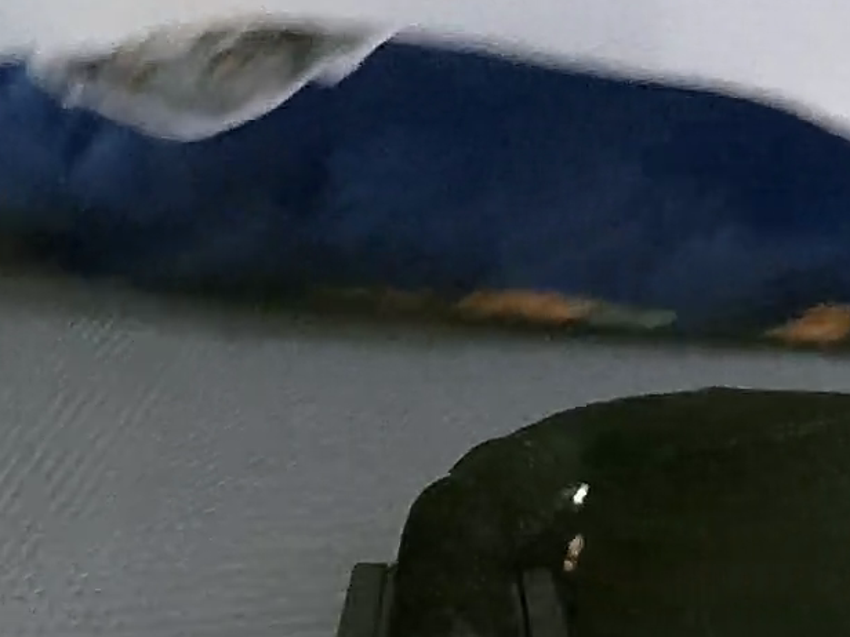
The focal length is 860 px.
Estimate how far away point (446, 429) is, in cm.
33.8
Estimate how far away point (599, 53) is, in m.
0.45
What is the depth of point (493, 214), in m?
0.35
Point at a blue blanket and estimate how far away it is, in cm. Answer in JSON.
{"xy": [271, 155], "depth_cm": 31.4}
